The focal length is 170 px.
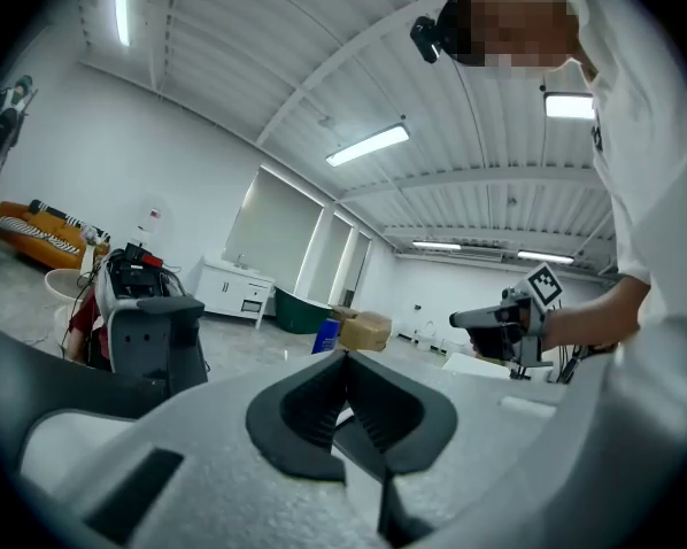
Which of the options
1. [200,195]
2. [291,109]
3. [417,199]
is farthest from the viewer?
[417,199]

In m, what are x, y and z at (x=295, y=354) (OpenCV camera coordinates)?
(-0.616, 1.041, 2.115)

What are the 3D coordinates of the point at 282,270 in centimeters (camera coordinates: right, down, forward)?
(-118.3, -7.2, 323.8)

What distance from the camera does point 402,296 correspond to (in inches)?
197.16

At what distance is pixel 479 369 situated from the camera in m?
1.409

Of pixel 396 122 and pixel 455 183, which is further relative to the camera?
pixel 455 183

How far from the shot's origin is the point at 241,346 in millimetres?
1794

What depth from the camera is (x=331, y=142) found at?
83.34 inches

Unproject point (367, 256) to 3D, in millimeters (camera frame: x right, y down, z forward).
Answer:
(662, -501, 4821)

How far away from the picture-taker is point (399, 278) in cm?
518.0

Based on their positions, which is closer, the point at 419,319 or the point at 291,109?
the point at 291,109

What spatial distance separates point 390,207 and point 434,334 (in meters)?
3.393

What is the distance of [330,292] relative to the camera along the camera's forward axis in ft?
13.846

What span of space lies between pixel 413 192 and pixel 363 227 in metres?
1.908

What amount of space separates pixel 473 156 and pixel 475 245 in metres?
2.744

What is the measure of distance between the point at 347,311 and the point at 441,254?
9.944ft

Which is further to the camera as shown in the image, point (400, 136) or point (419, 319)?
point (419, 319)

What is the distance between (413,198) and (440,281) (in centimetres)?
260.1

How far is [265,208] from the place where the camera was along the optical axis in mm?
2782

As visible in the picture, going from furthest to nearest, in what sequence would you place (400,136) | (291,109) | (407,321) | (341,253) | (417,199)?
(407,321) → (341,253) → (417,199) → (291,109) → (400,136)

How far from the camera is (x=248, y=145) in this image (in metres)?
2.253

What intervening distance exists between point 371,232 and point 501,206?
3.168 meters

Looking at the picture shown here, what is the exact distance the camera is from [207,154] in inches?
73.60
